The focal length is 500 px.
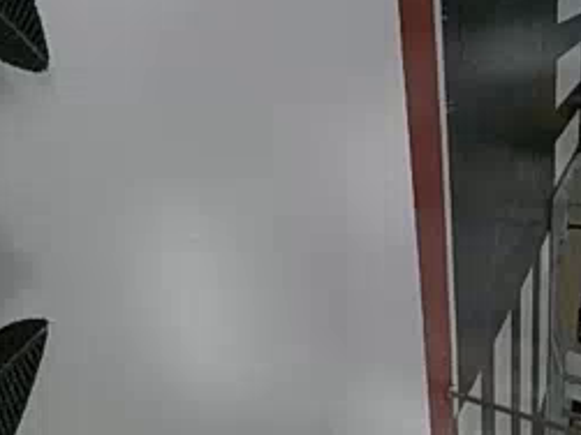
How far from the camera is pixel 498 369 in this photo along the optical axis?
14.223 ft

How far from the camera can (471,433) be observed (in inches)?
153.86

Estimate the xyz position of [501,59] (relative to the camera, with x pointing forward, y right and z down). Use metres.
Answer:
(3.781, 1.541, -1.174)

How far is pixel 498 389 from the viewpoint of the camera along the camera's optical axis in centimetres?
439.4

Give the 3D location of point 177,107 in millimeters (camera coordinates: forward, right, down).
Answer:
(239, -56, -54)

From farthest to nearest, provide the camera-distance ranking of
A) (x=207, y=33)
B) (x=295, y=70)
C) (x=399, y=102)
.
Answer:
(x=399, y=102) → (x=295, y=70) → (x=207, y=33)

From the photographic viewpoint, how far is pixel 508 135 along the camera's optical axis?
4090 mm

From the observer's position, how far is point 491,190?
3841 millimetres

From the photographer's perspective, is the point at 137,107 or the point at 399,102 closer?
the point at 137,107

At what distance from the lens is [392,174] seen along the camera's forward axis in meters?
0.45

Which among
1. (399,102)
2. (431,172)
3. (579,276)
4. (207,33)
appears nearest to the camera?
(207,33)

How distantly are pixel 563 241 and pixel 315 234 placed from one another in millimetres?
6712

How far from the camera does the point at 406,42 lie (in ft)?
8.04

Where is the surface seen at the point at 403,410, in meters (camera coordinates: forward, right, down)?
(0.523, 0.112, 0.193)

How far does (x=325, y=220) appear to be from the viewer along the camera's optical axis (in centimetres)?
36.4

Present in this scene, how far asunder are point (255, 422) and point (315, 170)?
0.17 metres

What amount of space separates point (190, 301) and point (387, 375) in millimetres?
279

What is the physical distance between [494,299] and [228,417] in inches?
163.04

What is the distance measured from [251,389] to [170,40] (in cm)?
20.8

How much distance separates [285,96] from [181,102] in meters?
0.09

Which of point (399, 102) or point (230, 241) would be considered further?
point (399, 102)

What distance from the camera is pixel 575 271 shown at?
23.538 feet

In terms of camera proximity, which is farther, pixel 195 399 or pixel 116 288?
pixel 195 399
